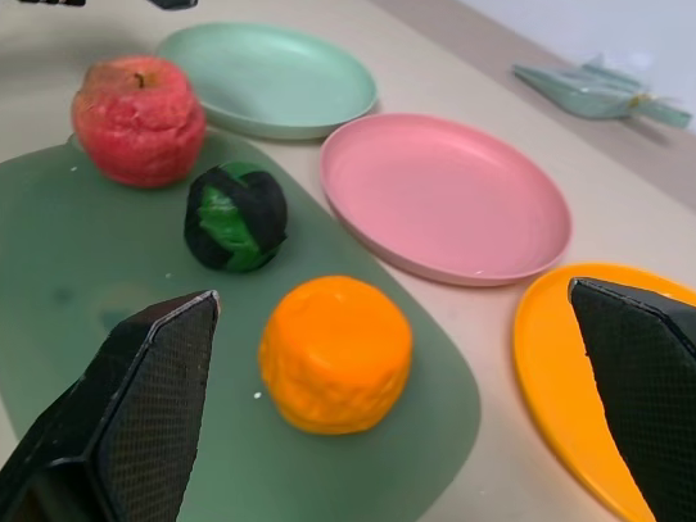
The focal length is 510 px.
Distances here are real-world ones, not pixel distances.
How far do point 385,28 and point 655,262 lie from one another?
0.443m

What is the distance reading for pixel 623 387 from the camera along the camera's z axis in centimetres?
8.3

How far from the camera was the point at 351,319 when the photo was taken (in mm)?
220

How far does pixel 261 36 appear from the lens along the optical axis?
20.37 inches

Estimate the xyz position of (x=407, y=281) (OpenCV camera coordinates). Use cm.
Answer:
(3.8, 1.3, 32.7)

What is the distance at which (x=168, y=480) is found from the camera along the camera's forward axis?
73 mm

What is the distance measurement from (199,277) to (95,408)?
0.772ft

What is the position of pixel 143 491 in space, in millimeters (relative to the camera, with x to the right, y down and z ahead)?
(-27, 30, 65)

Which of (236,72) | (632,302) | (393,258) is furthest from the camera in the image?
(236,72)

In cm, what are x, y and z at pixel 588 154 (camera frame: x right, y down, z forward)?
(24.8, -11.0, 52.5)

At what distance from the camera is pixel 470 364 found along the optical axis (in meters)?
0.290

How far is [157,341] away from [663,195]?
21.48 inches

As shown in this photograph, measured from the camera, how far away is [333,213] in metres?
0.356

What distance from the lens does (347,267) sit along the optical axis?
32.2 cm

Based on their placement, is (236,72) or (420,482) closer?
(420,482)

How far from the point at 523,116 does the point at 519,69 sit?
111 millimetres

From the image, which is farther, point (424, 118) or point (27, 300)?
point (424, 118)

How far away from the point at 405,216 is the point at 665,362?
304 millimetres

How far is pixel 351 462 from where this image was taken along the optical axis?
0.754 feet

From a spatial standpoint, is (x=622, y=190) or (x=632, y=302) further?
(x=622, y=190)

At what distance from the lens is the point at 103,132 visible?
289 millimetres

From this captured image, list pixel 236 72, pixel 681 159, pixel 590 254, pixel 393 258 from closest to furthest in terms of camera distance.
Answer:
pixel 393 258 < pixel 590 254 < pixel 236 72 < pixel 681 159

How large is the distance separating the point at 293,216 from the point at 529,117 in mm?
343
